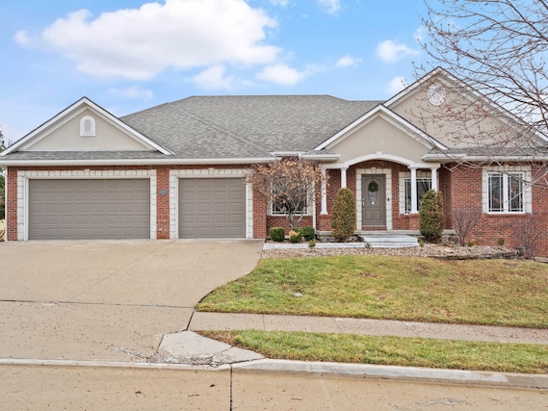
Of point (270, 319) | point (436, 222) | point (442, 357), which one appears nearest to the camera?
point (442, 357)

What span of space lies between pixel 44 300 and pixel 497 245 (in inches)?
538

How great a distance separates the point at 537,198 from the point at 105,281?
14928 mm

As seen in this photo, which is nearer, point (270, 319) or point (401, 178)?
point (270, 319)

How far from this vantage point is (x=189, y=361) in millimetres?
4909

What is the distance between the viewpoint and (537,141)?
870 cm

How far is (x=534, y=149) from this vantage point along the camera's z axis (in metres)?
6.93

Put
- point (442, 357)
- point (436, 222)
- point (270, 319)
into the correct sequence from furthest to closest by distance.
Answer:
1. point (436, 222)
2. point (270, 319)
3. point (442, 357)

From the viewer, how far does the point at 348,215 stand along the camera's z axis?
13452 mm

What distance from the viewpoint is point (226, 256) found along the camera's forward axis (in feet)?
37.0

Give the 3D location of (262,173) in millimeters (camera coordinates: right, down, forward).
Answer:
(-386, -1073, 13605)

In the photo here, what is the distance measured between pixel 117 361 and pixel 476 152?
8494 millimetres

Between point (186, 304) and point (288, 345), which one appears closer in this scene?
point (288, 345)

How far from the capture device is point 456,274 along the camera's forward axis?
31.6 ft

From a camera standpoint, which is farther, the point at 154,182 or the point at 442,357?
the point at 154,182

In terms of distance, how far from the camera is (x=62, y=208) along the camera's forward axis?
15.1 meters

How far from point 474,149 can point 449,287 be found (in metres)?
3.01

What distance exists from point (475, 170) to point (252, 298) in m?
11.2

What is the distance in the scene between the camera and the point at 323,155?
1466 centimetres

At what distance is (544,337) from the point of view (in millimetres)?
6523

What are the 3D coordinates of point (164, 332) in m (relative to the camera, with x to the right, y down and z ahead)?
(-1.59, 1.84, 5.87)

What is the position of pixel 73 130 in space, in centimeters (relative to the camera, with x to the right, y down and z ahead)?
(-750, -282, 1525)

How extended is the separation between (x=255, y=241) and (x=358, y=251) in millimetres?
3962
